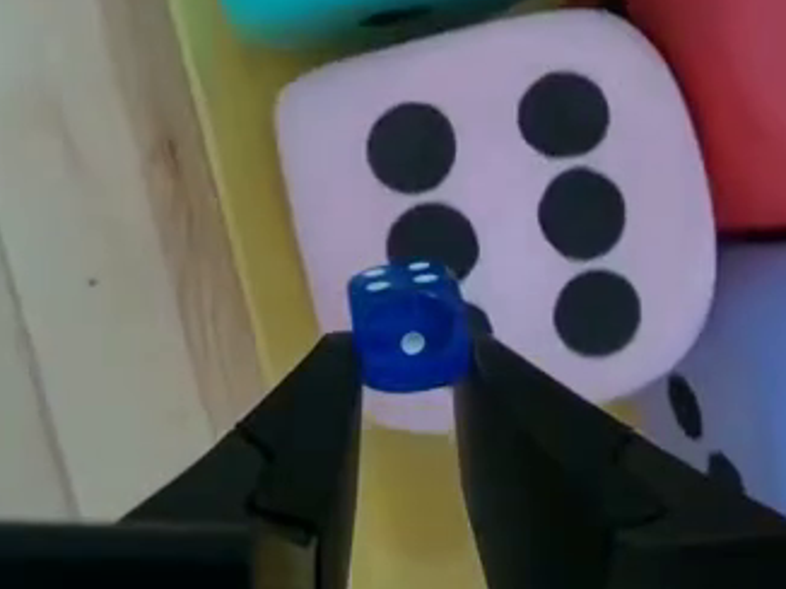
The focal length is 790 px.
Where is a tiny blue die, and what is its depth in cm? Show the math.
Location: (408, 324)
Opposite edges: (402, 262), (417, 392)
Size in pixels = sqrt((417 - 402)^2 + (392 - 262)^2) = 131 px
Physical size: about 1.6 cm
Depth = focal length * physical size / size in pixels = 790 * 1.6 / 131 = 9.6 cm
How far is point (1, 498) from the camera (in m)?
0.233
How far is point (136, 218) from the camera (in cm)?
22.8
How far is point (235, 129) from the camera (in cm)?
22.8
